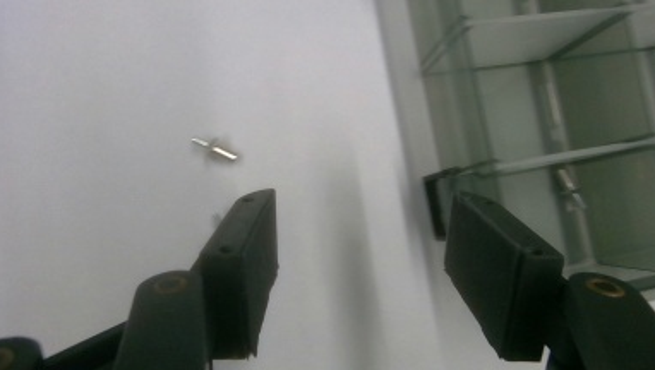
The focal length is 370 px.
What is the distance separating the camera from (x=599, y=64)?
14.5 centimetres

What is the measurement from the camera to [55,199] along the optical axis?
0.14m

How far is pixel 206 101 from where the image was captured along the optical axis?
0.15m

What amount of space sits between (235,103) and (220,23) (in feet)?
0.11

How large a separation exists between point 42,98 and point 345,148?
0.12 meters

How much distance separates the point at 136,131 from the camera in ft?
0.48

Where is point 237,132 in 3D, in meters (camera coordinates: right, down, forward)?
(-0.036, -0.021, 0.151)

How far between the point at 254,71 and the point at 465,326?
0.455 feet

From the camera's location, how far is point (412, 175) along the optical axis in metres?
0.16

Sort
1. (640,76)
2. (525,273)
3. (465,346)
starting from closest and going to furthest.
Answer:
(525,273), (640,76), (465,346)

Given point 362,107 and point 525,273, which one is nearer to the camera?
point 525,273

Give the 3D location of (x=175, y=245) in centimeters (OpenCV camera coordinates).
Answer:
(-5.8, 2.3, 14.3)

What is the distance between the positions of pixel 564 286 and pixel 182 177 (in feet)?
0.42

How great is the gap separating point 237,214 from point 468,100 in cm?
8.4

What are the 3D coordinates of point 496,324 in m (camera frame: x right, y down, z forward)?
(0.035, 0.029, 0.075)

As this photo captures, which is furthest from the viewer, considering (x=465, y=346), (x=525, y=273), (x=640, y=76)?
(x=465, y=346)

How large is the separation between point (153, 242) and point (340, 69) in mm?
103

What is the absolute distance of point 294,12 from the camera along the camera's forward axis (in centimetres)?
15.9

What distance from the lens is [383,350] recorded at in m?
0.15

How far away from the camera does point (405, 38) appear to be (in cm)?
16.4

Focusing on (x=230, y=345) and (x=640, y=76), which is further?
(x=640, y=76)

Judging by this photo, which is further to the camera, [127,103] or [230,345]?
[127,103]

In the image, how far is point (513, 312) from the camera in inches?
2.80
